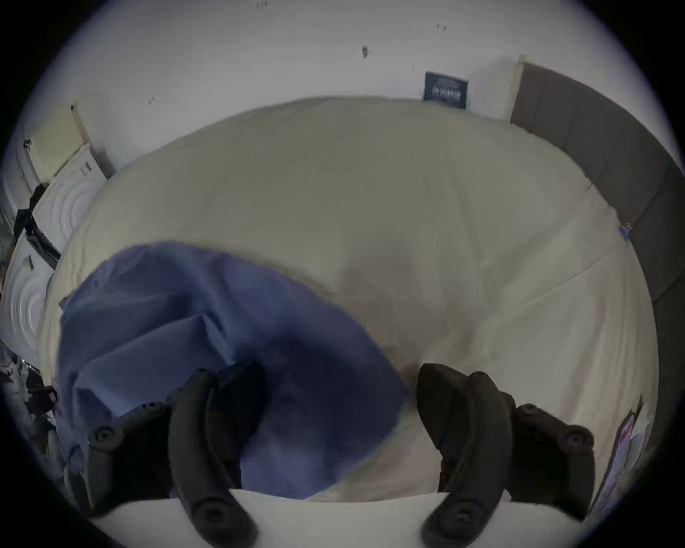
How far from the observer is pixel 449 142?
254 millimetres

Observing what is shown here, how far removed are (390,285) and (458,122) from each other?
1.572 feet

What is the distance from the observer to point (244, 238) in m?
0.166

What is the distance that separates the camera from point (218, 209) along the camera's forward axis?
0.194 metres

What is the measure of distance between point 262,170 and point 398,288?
228mm

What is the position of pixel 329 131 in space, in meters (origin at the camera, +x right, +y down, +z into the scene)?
(-0.024, -0.249, 0.295)

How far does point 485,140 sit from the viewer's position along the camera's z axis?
0.270 m

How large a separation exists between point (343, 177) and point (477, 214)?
0.143 m

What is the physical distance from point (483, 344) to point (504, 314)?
3.0 centimetres

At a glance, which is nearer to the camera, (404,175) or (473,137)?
(404,175)

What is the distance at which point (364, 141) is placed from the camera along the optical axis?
25.9 centimetres

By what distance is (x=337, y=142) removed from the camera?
10.27 inches

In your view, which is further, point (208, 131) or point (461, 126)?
point (208, 131)

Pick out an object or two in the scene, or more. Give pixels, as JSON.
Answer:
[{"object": "shirt", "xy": [186, 314]}, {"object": "grey panel", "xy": [593, 154]}]

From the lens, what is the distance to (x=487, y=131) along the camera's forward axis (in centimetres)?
30.8

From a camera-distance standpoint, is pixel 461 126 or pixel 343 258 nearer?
pixel 343 258

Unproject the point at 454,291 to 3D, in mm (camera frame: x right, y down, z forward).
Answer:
(78, 12, 127)

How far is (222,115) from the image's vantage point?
0.576 m
